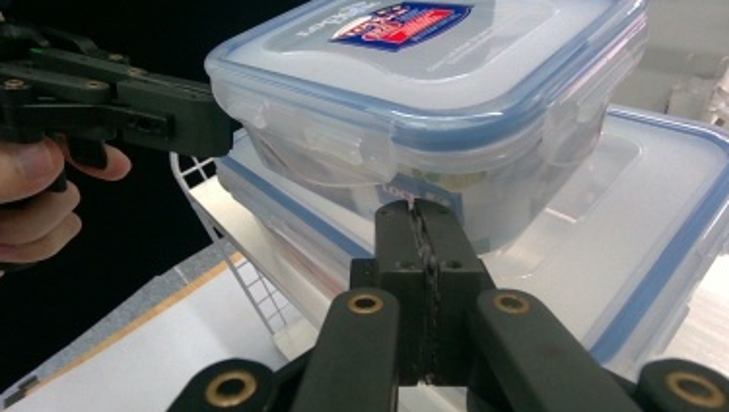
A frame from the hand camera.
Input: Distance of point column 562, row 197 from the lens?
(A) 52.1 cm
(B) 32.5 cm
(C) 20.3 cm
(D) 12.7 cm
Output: D
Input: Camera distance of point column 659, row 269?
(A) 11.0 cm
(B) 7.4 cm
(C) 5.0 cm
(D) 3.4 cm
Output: A
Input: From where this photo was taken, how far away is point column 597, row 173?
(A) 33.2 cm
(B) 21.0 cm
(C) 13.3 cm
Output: C
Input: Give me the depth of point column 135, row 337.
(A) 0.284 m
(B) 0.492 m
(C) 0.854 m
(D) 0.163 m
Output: B
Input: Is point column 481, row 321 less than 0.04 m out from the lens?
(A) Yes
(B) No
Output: B
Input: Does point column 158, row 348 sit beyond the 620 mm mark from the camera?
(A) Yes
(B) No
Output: B
